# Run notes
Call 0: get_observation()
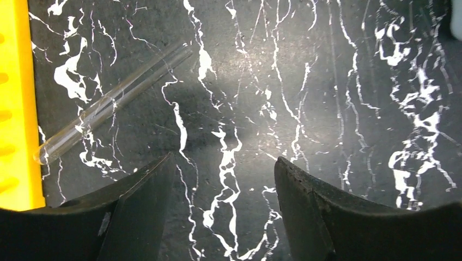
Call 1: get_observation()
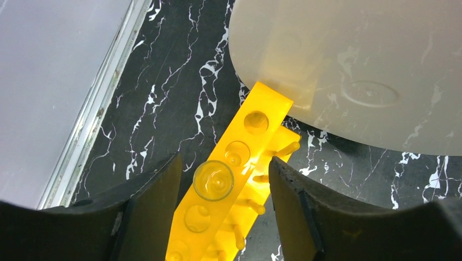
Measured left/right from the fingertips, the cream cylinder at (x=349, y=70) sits 8.3 centimeters right.
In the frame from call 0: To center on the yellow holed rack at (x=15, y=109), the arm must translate left.
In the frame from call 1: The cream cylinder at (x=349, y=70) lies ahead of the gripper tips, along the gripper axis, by 4.8 centimeters.
